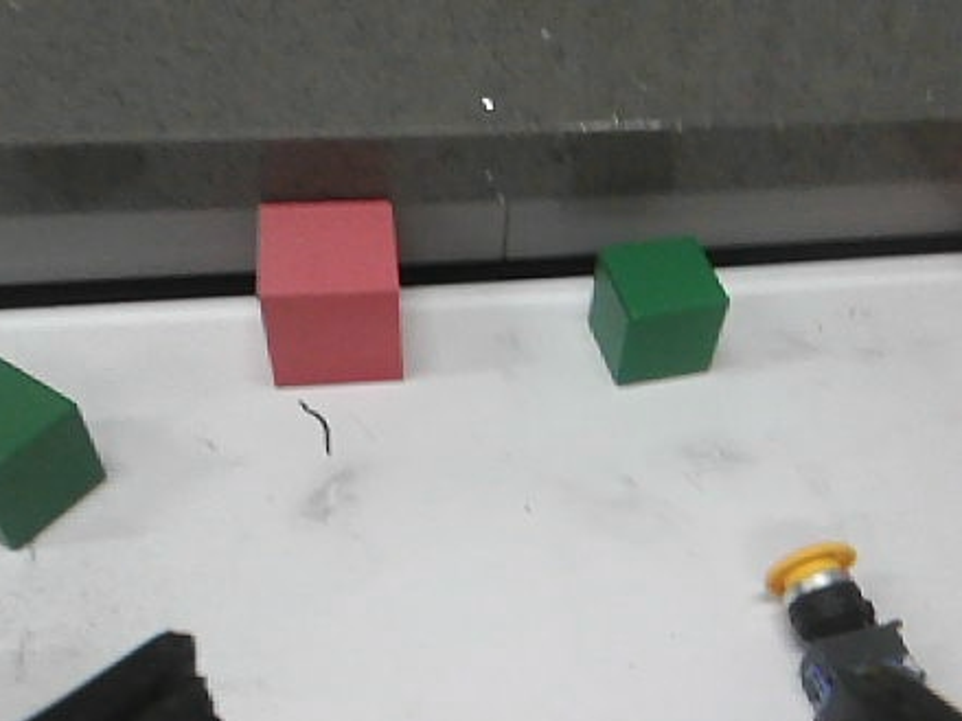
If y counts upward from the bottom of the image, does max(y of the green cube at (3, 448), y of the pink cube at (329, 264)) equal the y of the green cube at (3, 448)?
no
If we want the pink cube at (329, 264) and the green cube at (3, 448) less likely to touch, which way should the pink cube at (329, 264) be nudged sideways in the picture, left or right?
right
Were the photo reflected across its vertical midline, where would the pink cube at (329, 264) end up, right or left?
right
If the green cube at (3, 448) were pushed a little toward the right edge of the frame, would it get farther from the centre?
no
